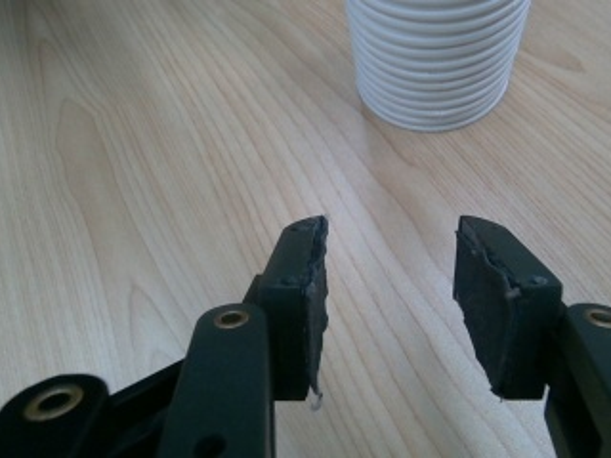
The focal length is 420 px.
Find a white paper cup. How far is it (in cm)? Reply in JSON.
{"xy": [436, 46], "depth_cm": 14.6}
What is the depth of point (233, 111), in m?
0.207
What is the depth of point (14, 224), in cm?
19.5
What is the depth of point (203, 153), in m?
0.198
